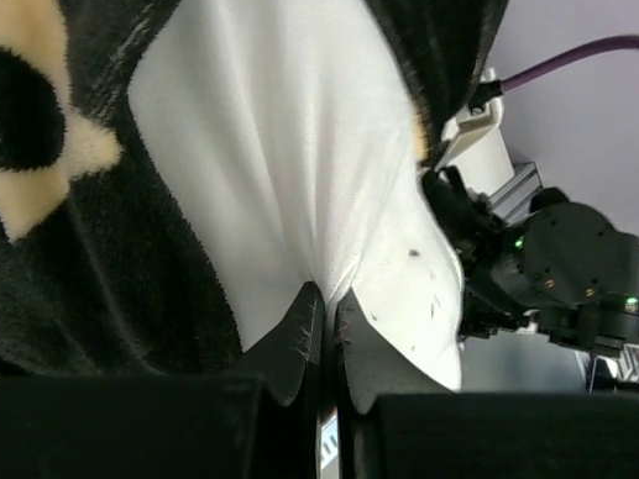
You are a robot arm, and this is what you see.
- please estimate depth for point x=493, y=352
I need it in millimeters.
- 738 millimeters
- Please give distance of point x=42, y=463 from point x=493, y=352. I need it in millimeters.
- 778 millimeters
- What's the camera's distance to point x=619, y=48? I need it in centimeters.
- 60.8 centimeters
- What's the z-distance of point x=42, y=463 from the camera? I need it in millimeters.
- 31 millimeters
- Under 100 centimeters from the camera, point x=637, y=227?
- yes
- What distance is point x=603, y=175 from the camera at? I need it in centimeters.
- 71.2 centimeters
